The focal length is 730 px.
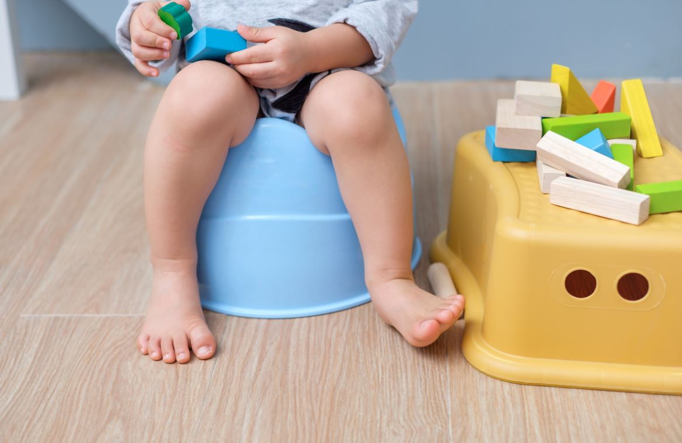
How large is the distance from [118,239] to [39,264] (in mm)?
122

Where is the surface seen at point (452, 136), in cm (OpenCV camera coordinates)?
(23, -17, 147)

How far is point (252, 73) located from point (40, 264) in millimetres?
459

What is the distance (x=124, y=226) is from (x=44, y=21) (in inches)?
44.1

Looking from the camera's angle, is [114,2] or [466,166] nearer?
[466,166]

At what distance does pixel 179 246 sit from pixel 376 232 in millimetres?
243

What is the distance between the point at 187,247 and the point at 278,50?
27cm

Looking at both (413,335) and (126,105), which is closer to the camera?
(413,335)

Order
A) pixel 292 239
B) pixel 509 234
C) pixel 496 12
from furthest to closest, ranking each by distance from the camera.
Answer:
pixel 496 12 → pixel 292 239 → pixel 509 234

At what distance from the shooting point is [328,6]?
95 centimetres

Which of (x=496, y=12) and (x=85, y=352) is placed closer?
(x=85, y=352)

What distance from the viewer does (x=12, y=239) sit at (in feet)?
3.68

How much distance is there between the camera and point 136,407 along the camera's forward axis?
0.78m

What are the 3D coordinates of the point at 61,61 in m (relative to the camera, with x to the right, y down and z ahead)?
(-0.77, -0.44, 1.99)

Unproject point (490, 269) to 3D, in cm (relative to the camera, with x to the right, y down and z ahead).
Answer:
(16, 5, 79)

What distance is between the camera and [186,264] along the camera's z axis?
91cm

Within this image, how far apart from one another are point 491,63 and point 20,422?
134 centimetres

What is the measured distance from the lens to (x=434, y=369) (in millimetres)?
826

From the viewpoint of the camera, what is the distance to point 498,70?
1.75 m

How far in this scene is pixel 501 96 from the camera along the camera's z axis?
65.3 inches

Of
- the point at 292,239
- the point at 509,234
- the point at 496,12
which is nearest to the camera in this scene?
the point at 509,234

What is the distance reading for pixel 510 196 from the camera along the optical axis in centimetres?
81

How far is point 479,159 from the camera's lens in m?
0.92
